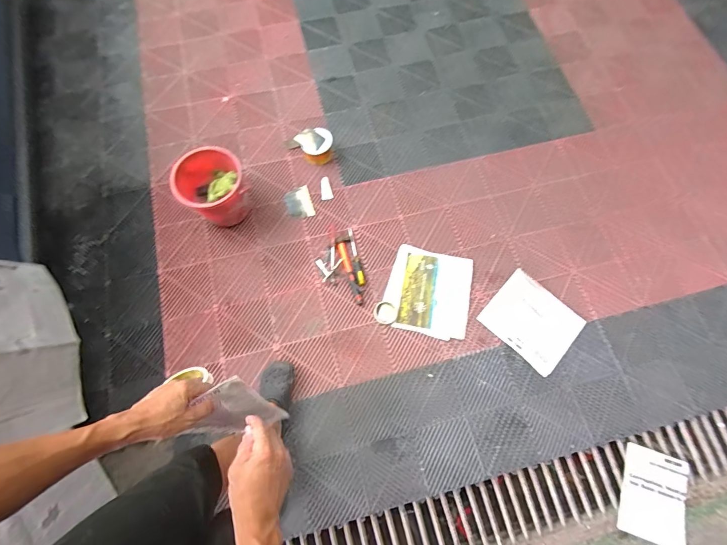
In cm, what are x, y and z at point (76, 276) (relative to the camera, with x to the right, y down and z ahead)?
(-121.3, 1.4, 143.3)

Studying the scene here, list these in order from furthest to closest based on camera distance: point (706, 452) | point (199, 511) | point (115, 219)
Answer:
point (115, 219), point (706, 452), point (199, 511)

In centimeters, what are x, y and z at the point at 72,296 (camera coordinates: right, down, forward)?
(-118.1, 9.5, 137.8)

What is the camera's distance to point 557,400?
123.0 cm

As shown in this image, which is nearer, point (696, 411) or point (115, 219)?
point (696, 411)

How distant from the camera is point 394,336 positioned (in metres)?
1.280

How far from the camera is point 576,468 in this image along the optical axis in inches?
48.90

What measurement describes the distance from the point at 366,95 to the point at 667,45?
1655 millimetres

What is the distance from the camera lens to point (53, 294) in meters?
1.226

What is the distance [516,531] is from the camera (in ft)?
3.872

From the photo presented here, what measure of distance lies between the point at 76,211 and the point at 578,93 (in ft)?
8.023

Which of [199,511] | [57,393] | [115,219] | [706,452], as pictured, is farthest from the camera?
[115,219]

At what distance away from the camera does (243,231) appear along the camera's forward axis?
4.692ft

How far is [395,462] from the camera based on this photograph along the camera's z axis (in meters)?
1.156

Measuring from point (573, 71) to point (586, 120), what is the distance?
342mm

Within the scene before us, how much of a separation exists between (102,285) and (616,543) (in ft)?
6.872

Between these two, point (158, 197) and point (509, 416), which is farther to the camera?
point (158, 197)

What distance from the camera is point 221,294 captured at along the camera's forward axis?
136.5cm

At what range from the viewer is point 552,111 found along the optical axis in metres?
1.621

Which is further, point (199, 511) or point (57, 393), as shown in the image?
point (57, 393)

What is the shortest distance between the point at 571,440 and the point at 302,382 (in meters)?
0.953

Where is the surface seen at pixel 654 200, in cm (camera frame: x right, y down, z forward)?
(127.3, -31.4, 151.4)

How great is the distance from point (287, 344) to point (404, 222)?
682 millimetres
